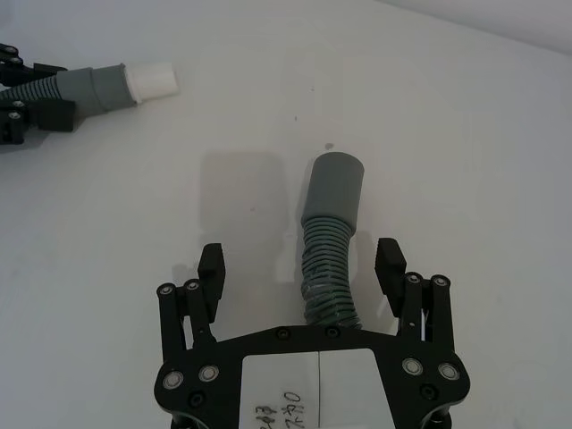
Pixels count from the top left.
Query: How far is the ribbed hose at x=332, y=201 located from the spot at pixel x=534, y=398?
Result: I get 119 millimeters.
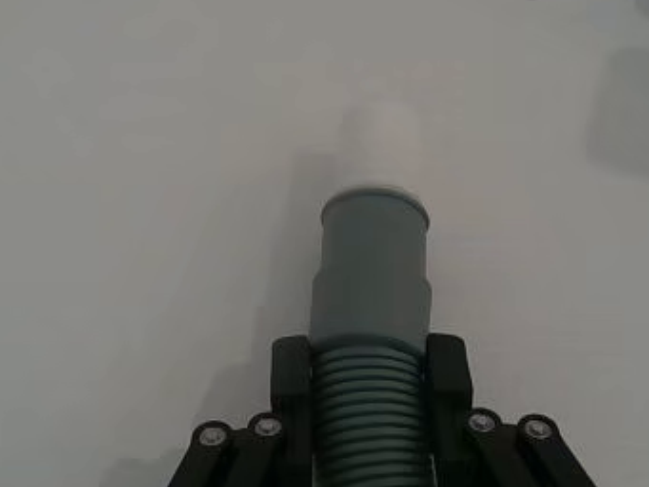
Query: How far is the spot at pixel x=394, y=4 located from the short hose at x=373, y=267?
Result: I get 90 millimeters.
